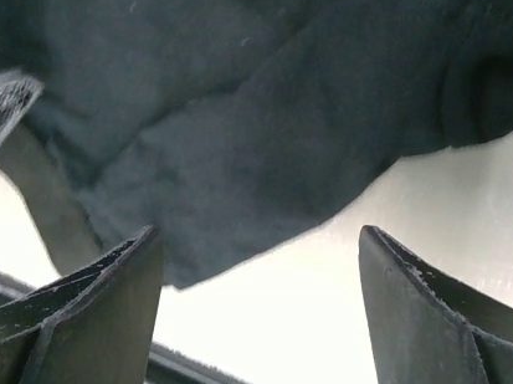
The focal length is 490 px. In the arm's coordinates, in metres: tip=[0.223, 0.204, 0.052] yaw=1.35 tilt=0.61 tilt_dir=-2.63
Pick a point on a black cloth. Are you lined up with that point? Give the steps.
Black cloth: pixel (244, 37)
Spot straight below the gripper: (303, 186)
Offset right in the picture ≈ -0.025 m
Offset up in the picture ≈ 0.052 m
Picture right, in the arm's axes = (cos(yaw), sin(yaw)) = (cos(1.35), sin(1.35)) = (0.219, 0.976)
Picture up, in the arm's axes = (-sin(yaw), cos(yaw)) = (-0.976, 0.219)
Move = offset right * picture right + offset up * picture up = -0.025 * (0.219, 0.976) + 0.052 * (-0.976, 0.219) = (-0.056, -0.013) m
New position = tip + move = (0.223, 0.204) + (-0.056, -0.013) = (0.167, 0.191) m
Length of the move = sqrt((-0.056)^2 + (-0.013)^2) = 0.057 m
Lined up (within 0.02 m)? 0.057 >= 0.02, so no
